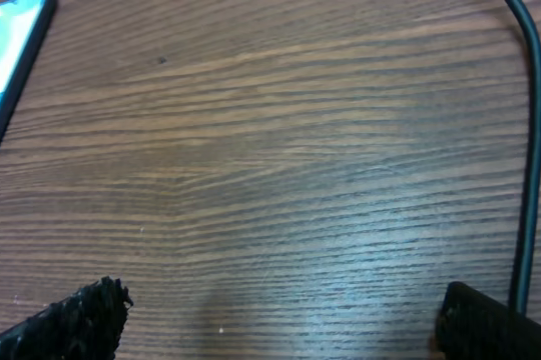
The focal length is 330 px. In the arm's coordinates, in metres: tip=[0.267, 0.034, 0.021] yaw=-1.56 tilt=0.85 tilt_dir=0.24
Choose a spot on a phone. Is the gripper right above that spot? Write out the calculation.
Phone: at (12, 25)
Spot straight below the gripper: (307, 301)
Error right in the image ~ -0.231 m
Error up in the image ~ 0.201 m
Image right, in the arm's axes = (cos(yaw), sin(yaw)) = (cos(-1.56), sin(-1.56)) = (0.011, -1.000)
Image up, in the arm's axes = (-sin(yaw), cos(yaw)) = (1.000, 0.011)
Move = error right * image right + error up * image up = -0.231 * (0.011, -1.000) + 0.201 * (1.000, 0.011) = (0.198, 0.233) m
Goal = tip + move = (0.267, 0.034) + (0.198, 0.233) = (0.465, 0.267) m
Length of the move = sqrt(0.198**2 + 0.233**2) = 0.306 m
Lined up (within 0.02 m)? 0.306 >= 0.02, so no
